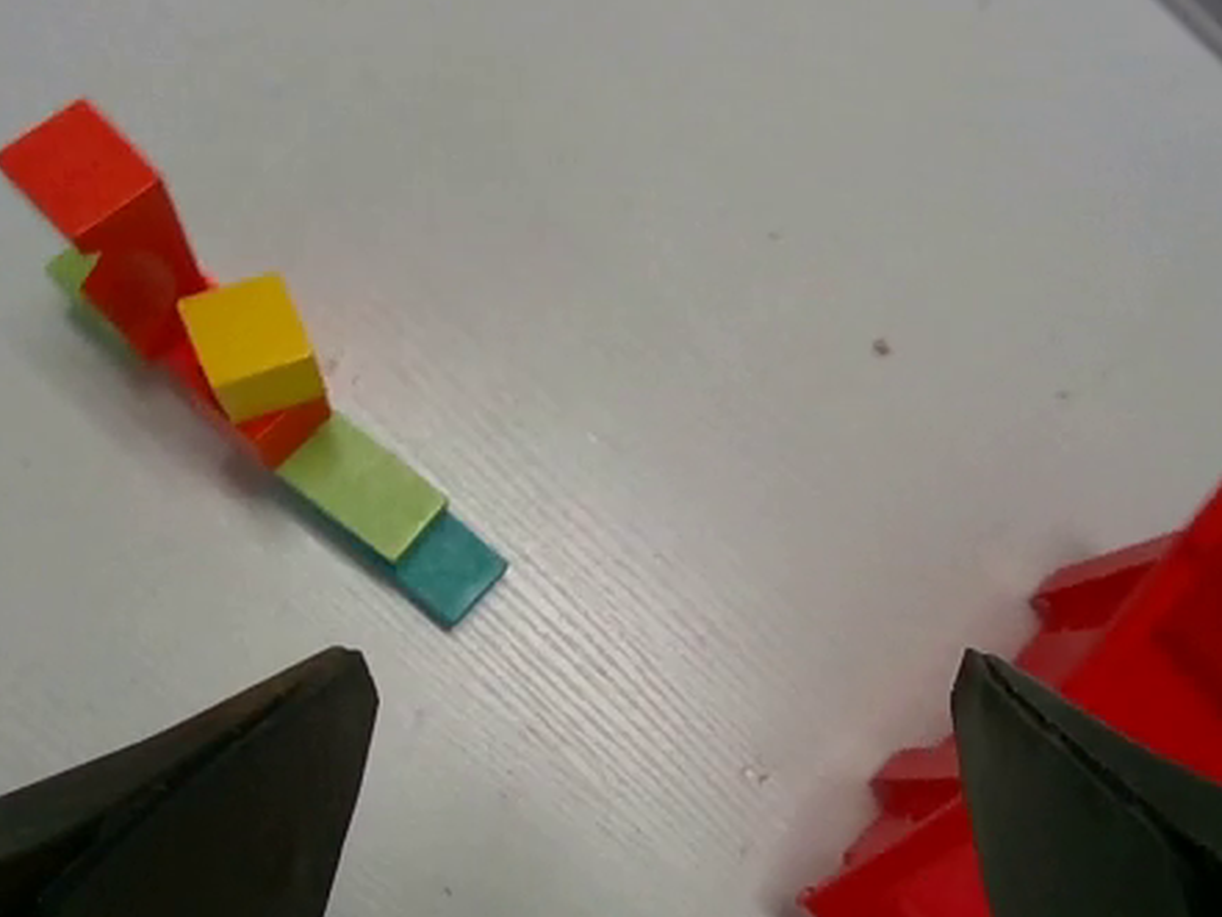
### Teleop here, how wide is the yellow cube so I can set the jaws in m? Digits only.
0.025

### The teal block @ (450, 569) less wide than 0.04 meters?
Yes

